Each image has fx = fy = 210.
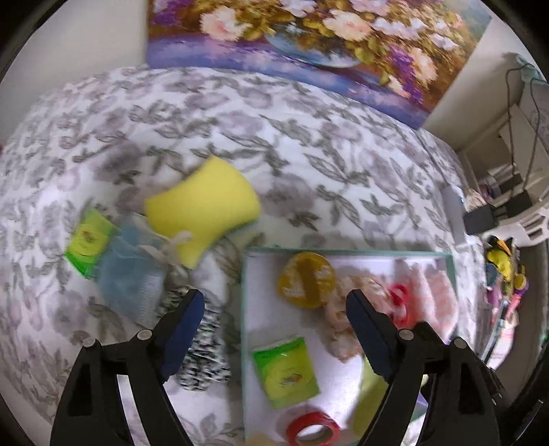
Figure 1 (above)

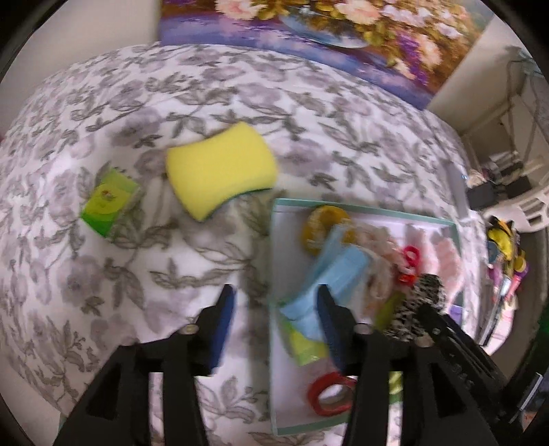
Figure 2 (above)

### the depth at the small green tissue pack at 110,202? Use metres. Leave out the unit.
0.157

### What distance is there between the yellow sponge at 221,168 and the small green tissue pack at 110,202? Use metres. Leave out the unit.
0.117

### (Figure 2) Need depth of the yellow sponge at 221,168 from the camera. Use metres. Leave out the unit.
0.176

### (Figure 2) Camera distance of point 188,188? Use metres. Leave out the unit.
0.168

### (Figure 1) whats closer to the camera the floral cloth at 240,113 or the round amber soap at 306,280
round amber soap

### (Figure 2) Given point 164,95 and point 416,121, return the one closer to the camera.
point 164,95

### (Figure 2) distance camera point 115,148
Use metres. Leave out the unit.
0.190

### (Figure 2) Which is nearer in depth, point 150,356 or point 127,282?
point 150,356

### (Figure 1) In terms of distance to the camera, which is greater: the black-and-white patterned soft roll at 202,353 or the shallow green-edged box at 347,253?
shallow green-edged box

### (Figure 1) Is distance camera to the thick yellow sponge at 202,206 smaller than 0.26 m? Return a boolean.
true

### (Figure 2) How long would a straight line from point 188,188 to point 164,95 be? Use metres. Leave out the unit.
0.181

